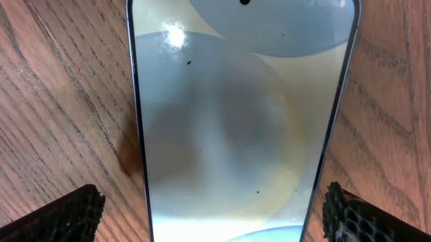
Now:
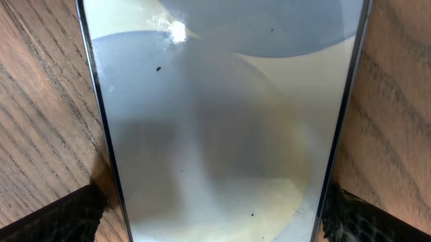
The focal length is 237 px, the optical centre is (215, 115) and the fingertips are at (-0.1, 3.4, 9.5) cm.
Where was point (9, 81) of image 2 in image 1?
[34, 79]
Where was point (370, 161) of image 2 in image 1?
[341, 146]
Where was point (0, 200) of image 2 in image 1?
[20, 185]
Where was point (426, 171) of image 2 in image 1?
[388, 154]
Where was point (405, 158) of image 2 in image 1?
[370, 143]
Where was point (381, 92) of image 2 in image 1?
[346, 87]
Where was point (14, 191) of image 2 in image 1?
[32, 177]
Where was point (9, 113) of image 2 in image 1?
[32, 107]
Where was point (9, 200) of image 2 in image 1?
[28, 185]
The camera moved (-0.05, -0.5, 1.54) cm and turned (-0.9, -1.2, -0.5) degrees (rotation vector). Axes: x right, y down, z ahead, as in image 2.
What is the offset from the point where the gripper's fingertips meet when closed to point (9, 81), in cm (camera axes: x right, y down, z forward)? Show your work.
Same point in image 1: (34, 79)
Lens distortion: small
With the camera's turn undone = (34, 79) rotated by (0.9, 1.2, 0.5) degrees = (42, 74)
Parallax in x = 42 - 9 = 33 px
Pixels from centre = 42 - 215 = -173 px
Depth = (focal length * move right - pixels from centre * move ahead) / parallax = (237 * (-0.05) - (-173) * 1.54) / 33 = (-11.85 - (-266.42)) / 33 = 254.57 / 33 = 7.7 cm
Right of the camera = (x - centre x) * depth / focal length = (9 - 215) * 7.7 / 237 = -6.7 cm
Down from the camera = (y - centre y) * depth / focal length = (81 - 115) * 7.7 / 237 = -1.1 cm
From the fingertips = (right, down, depth) - fingertips = (-6.7, -1.1, 7.7) - (-0.1, 3.4, 9.5) = (-6.6, -4.5, -1.8) cm
Between the fingers? no
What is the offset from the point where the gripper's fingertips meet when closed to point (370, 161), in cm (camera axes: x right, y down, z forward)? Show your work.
Same point in image 1: (341, 146)
Lens distortion: small
With the camera's turn undone = (341, 146) rotated by (0.9, 1.2, 0.5) degrees = (347, 144)
Parallax in x = 347 - 370 = -23 px
Pixels from centre = 347 - 215 = 132 px
Depth = (focal length * move right - pixels from centre * move ahead) / parallax = (237 * (-0.05) - 132 * 1.54) / (-23) = (-11.85 - 203.28) / (-23) = -215.13 / (-23) = 9.4 cm
Right of the camera = (x - centre x) * depth / focal length = (370 - 215) * 9.4 / 237 = 6.1 cm
Down from the camera = (y - centre y) * depth / focal length = (161 - 115) * 9.4 / 237 = 1.8 cm
From the fingertips = (right, down, depth) - fingertips = (6.1, 1.8, 9.4) - (-0.1, 3.4, 9.5) = (6.2, -1.6, -0.1) cm
Between the fingers? no
